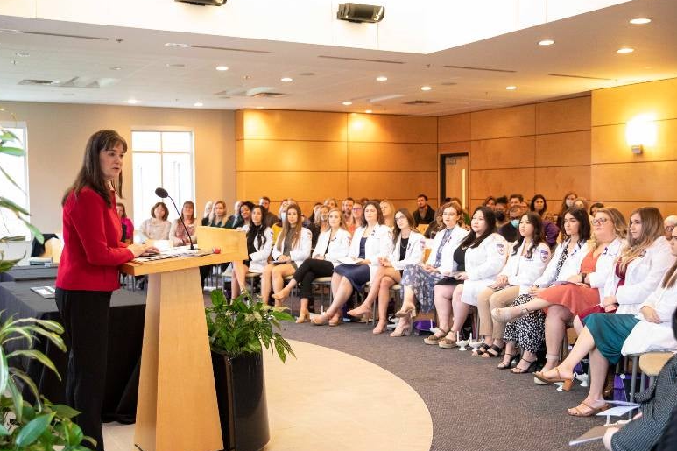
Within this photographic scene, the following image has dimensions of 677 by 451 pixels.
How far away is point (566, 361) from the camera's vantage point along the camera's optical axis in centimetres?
555

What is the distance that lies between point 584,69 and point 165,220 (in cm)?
672

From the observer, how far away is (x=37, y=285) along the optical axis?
240 inches

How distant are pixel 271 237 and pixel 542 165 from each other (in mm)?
7240

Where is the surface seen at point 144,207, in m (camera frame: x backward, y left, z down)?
(-16.11, 4.15, -0.39)

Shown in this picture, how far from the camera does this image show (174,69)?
10.6 m

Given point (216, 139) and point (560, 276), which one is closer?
point (560, 276)

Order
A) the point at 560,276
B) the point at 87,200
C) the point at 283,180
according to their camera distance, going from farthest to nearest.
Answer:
the point at 283,180 → the point at 560,276 → the point at 87,200

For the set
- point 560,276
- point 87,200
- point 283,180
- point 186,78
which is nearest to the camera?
point 87,200

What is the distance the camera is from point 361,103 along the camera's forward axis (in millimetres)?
15315

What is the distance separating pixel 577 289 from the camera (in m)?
5.93

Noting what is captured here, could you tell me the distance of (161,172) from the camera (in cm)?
1610

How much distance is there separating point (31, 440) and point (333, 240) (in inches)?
276

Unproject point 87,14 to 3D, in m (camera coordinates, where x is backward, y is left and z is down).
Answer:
(-7.28, 2.42, -2.03)

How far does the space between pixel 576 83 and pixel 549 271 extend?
22.1ft

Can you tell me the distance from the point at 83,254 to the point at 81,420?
845mm

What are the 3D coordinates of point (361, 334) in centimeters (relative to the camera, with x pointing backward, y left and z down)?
(-814, -25, 119)

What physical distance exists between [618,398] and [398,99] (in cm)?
1000

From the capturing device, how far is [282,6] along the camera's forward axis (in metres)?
8.20

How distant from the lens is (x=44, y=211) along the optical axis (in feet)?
48.4

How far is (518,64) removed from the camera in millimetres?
10276

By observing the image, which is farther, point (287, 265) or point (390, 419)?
point (287, 265)

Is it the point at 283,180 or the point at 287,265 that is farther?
the point at 283,180
